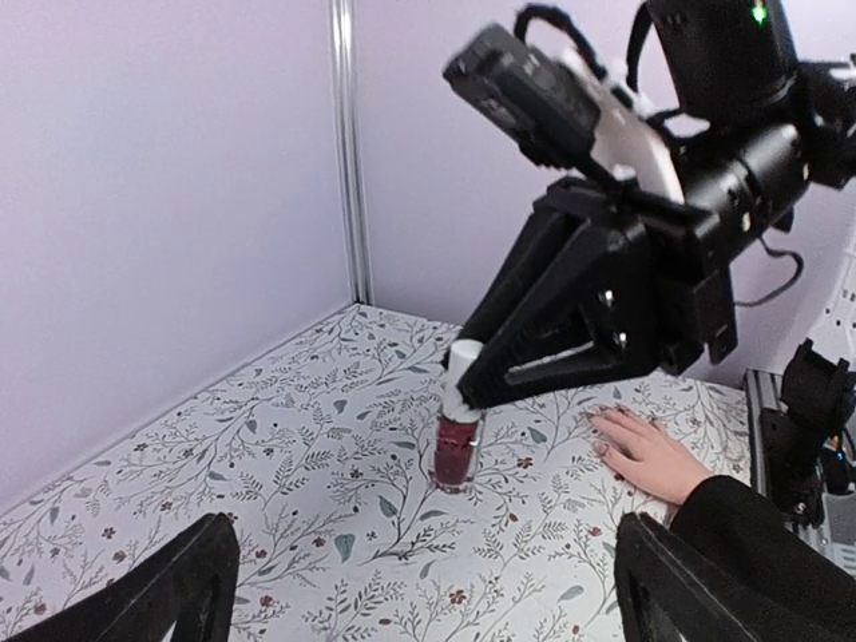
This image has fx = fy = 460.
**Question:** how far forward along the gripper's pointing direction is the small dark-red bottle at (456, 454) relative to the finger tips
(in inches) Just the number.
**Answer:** 3

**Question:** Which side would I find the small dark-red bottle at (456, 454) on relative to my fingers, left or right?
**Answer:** right

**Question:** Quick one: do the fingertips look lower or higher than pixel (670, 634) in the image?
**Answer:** higher

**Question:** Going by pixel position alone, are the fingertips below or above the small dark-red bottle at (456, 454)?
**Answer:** below

